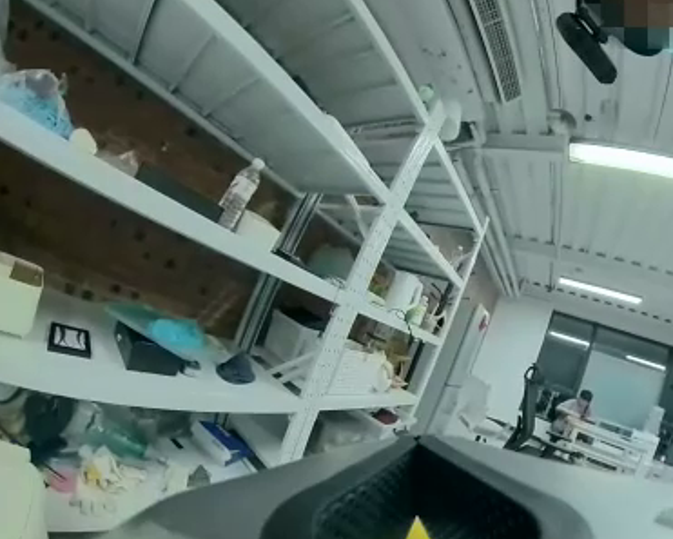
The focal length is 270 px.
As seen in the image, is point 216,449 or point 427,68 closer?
point 216,449

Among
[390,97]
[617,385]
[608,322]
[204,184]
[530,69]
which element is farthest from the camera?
[608,322]

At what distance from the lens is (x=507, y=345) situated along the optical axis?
4.327 m

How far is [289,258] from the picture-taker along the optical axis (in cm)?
98.3

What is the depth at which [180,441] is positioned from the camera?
963 millimetres

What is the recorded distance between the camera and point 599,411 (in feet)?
9.635

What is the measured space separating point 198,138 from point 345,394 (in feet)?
4.164

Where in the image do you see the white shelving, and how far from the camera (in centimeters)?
(156, 211), 56.1 centimeters

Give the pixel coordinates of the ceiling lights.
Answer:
(652, 167)

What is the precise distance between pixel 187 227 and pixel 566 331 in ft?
18.669

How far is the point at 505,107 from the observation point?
1.753 meters

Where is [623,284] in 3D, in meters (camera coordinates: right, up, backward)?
(4.050, -0.107, -2.577)

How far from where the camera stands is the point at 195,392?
698 mm

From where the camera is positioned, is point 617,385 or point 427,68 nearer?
point 427,68

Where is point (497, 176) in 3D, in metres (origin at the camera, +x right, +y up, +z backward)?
(1.659, 1.037, -2.520)

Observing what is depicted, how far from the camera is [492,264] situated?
375.7cm

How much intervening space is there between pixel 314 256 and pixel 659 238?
338.7 cm

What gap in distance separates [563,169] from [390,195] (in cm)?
202.9

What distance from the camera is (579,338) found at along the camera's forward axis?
362.5 centimetres
